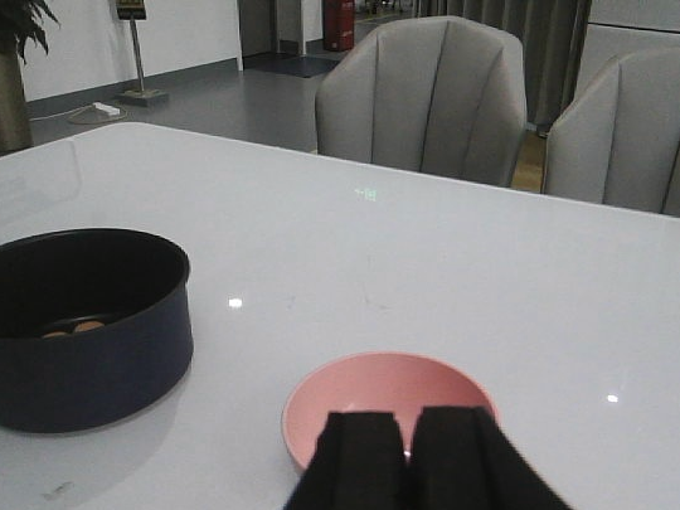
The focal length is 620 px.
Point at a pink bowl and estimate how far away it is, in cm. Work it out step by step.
Pixel: (383, 392)
Edge pixels: (282, 419), (480, 387)
Apparent size = √((480 − 282)² + (419 − 387)²) = 201 px
Actual size ≈ 13.1 cm
Distance = focal length × actual size / apparent size = 620 × 13.1 / 201 = 40.4 cm
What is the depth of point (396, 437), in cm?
9.8
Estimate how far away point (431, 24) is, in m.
1.348
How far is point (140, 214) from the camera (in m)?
0.778
